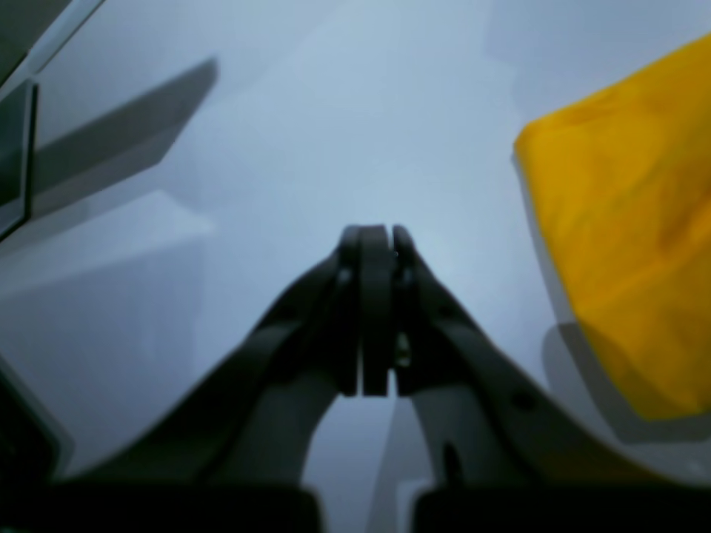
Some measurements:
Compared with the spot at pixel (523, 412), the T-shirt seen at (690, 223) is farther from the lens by 0.11m.
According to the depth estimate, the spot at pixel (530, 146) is 0.21m from the camera.
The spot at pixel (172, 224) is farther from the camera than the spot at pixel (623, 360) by 0.20m.
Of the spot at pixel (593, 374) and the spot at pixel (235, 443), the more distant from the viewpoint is the spot at pixel (593, 374).
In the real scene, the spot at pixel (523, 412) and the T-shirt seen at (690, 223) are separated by 0.17m, point to point.
